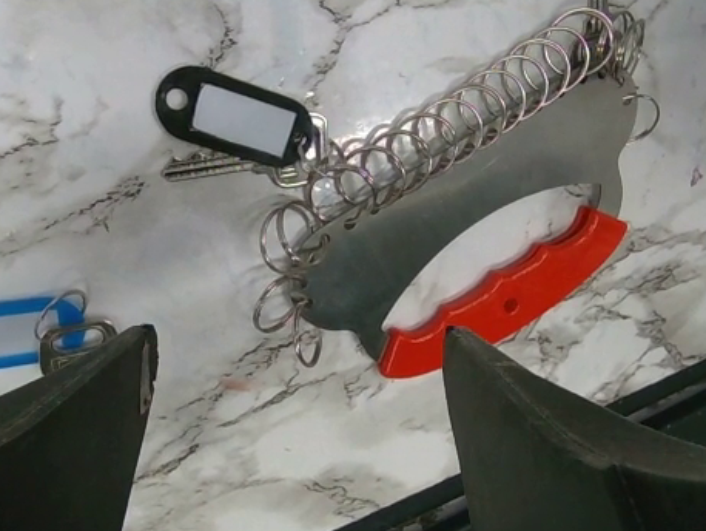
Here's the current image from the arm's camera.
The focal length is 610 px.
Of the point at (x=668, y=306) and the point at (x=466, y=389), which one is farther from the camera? The point at (x=668, y=306).
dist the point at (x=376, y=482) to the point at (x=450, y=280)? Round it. Around 0.10 m.
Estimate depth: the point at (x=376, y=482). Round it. Around 0.27 m.
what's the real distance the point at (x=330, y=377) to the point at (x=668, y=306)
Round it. Around 0.18 m.
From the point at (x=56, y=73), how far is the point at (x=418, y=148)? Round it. Around 0.12 m.
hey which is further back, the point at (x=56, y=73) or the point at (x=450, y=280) The point at (x=450, y=280).
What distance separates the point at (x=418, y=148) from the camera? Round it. Around 0.21 m.
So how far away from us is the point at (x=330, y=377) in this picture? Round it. Around 0.23 m.
